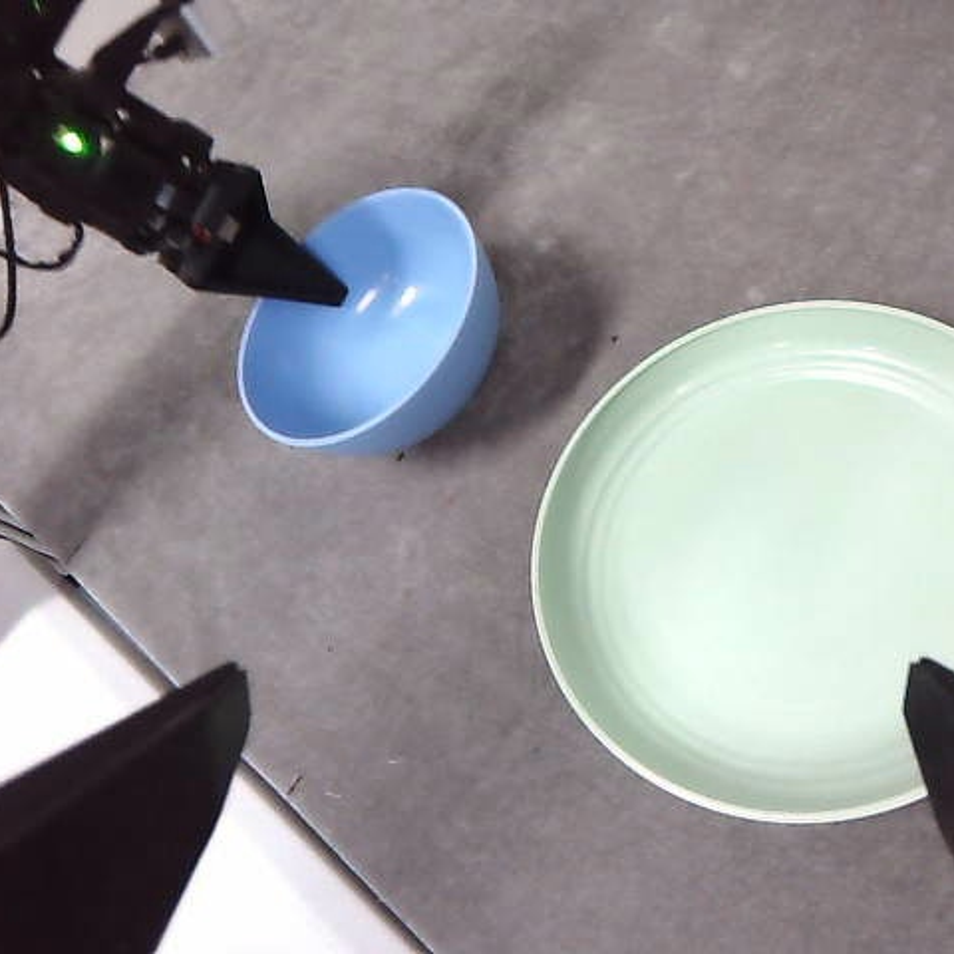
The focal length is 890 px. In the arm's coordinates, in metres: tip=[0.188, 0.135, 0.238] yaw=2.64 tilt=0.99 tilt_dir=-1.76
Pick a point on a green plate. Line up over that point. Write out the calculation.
Green plate: at (813, 559)
Spot straight below the gripper: (851, 887)
Gap right in the image ≈ 0.005 m, after correcting for the viewing angle (in raw pixels, the point is left of the landing spot)
Gap up in the image ≈ 0.110 m
Image right, in the arm's axes = (cos(yaw), sin(yaw)) = (cos(2.64), sin(2.64)) = (-0.877, 0.481)
Image up, in the arm's axes = (-sin(yaw), cos(yaw)) = (-0.481, -0.877)
Move = gap right × image right + gap up × image up = 0.005 × (-0.877, 0.481) + 0.110 × (-0.481, -0.877) = (-0.057, -0.094) m
Goal = tip + move = (0.188, 0.135) + (-0.057, -0.094) = (0.131, 0.041) m
Distance to move = √((-0.057)² + (-0.094)²) = 0.110 m
Lined up before moving (within 0.02 m)? 0.110 ≥ 0.02, so no
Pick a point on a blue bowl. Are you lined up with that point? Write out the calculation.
Blue bowl: at (372, 328)
Spot straight below the gripper: (851, 887)
Gap right in the image ≈ -0.195 m
Gap up in the image ≈ 0.265 m
Image right, in the arm's axes = (cos(yaw), sin(yaw)) = (cos(2.64), sin(2.64)) = (-0.877, 0.481)
Image up, in the arm's axes = (-sin(yaw), cos(yaw)) = (-0.481, -0.877)
Move = gap right × image right + gap up × image up = -0.195 × (-0.877, 0.481) + 0.265 × (-0.481, -0.877) = (0.044, -0.326) m
Goal = tip + move = (0.188, 0.135) + (0.044, -0.326) = (0.232, -0.191) m
Distance to move = √(0.044² + (-0.326)²) = 0.329 m
Lined up (within 0.02 m)? 0.329 ≥ 0.02, so no
